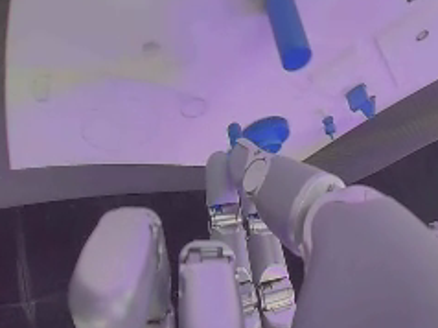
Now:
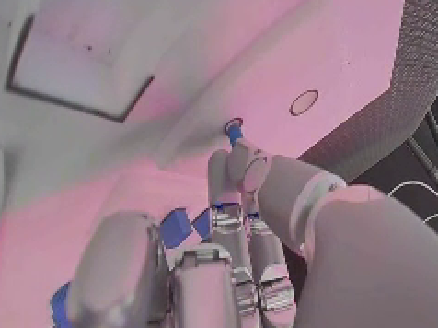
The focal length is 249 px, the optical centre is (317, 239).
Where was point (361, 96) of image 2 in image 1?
out of view
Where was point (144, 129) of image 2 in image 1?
[387, 14]
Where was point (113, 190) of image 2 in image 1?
[348, 45]
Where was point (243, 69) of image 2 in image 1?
out of view
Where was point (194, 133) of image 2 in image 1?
[403, 29]
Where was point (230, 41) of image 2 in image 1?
out of view
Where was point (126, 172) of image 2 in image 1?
[362, 36]
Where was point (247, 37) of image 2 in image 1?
out of view
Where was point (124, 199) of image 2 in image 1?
[346, 56]
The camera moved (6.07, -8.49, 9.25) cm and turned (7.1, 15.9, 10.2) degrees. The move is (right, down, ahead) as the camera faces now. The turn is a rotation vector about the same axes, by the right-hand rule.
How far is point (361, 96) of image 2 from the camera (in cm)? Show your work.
Same point in image 1: out of view, so can't triangulate
Depth ≈ 21.6 cm
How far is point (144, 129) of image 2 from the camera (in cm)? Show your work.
Same point in image 1: (387, 14)
Lens distortion: too large to triangulate
Depth ≈ 9.2 cm
